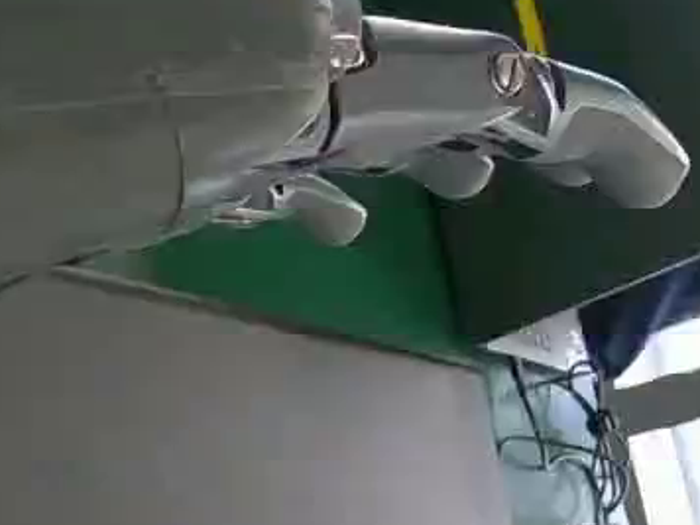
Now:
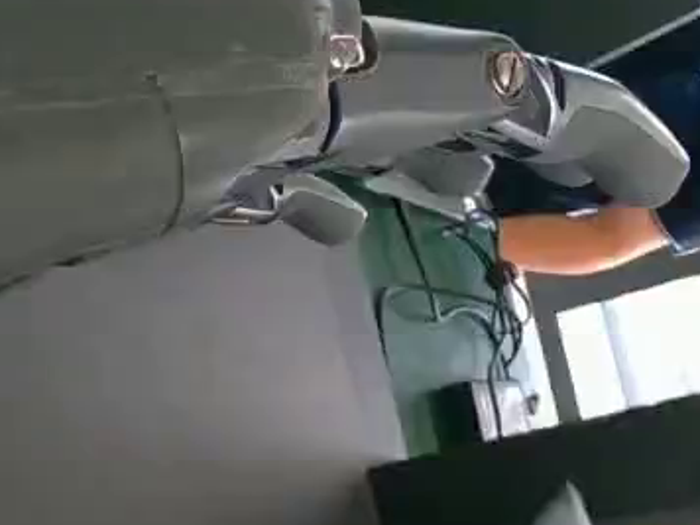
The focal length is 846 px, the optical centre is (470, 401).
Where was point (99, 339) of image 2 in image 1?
[295, 513]
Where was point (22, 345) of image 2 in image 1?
[243, 523]
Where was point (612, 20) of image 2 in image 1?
out of view
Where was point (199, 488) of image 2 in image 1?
out of view
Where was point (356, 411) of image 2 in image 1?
out of view
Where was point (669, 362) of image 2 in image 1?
out of view
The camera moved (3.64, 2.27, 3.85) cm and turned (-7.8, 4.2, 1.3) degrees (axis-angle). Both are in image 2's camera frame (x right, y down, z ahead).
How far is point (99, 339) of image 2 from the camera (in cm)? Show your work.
In image 1: (295, 513)
Lens distortion: small
With the camera's turn undone = (295, 513) rotated by (7.8, -4.2, -1.3) degrees = (232, 403)
Shift in x = 232 - 99 = 133 px
Pixels from centre = 232 - 470 = -238 px
Depth = (focal length * move right - pixels from centre * move ahead) / shift = (846 * 3.64 - (-238) * 3.85) / 133 = (3079.44 - (-916.3)) / 133 = 3995.74 / 133 = 30.0 cm
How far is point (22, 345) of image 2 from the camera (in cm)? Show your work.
In image 1: (243, 523)
Lens distortion: small
With the camera's turn undone = (243, 523) rotated by (7.8, -4.2, -1.3) degrees = (179, 414)
Shift in x = 179 - 22 = 157 px
Pixels from centre = 179 - 470 = -291 px
Depth = (focal length * move right - pixels from centre * move ahead) / shift = (846 * 3.64 - (-291) * 3.85) / 157 = (3079.44 - (-1120.35)) / 157 = 4199.79 / 157 = 26.8 cm
